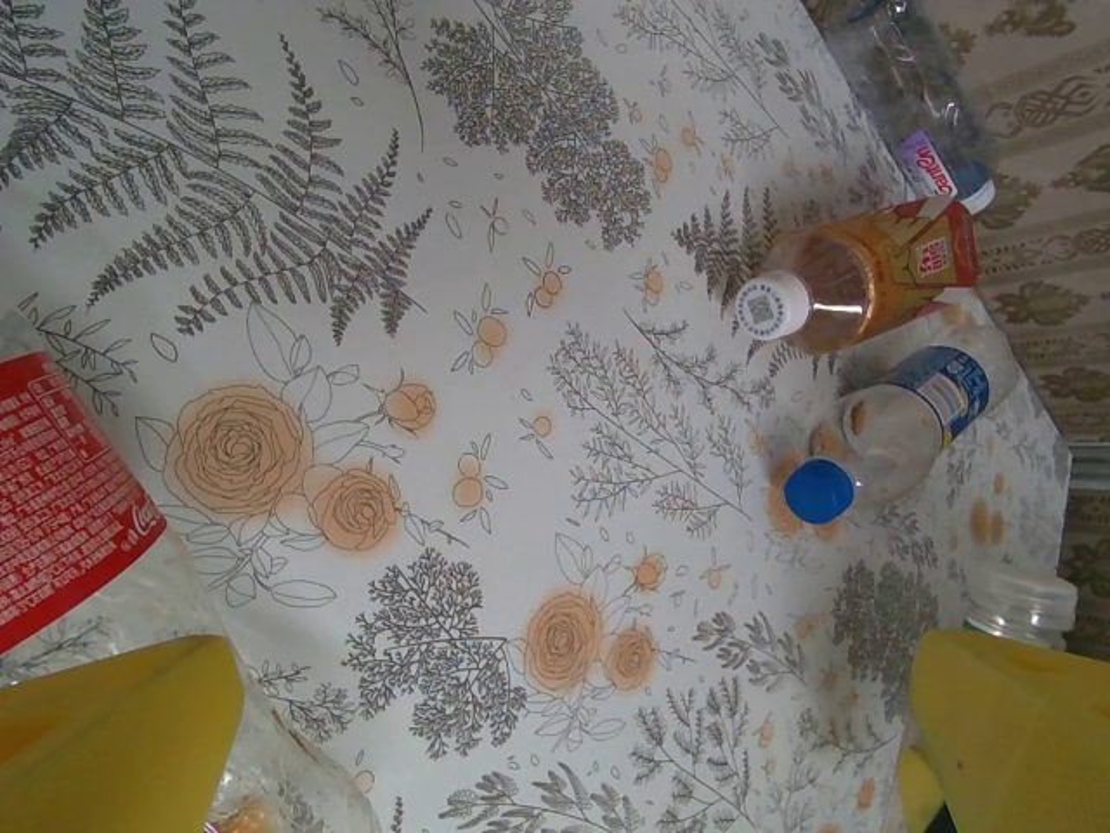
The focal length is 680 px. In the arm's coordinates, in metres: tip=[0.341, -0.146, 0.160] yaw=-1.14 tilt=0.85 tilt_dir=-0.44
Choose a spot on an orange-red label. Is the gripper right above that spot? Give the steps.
Orange-red label: pixel (78, 519)
Going straight down, the gripper lands at: (256, 555)
Offset right in the image ~ -0.050 m
Offset up in the image ~ 0.018 m
Image right, in the arm's axes = (cos(yaw), sin(yaw)) = (cos(-1.14), sin(-1.14)) = (0.418, -0.909)
Image up, in the arm's axes = (-sin(yaw), cos(yaw)) = (0.909, 0.418)
Move = offset right * image right + offset up * image up = -0.050 * (0.418, -0.909) + 0.018 * (0.909, 0.418) = (-0.005, 0.053) m
Target = tip + move = (0.341, -0.146) + (-0.005, 0.053) = (0.336, -0.093) m
Length of the move = sqrt((-0.005)**2 + 0.053**2) = 0.053 m
Lined up (within 0.02 m)? 0.053 >= 0.02, so no
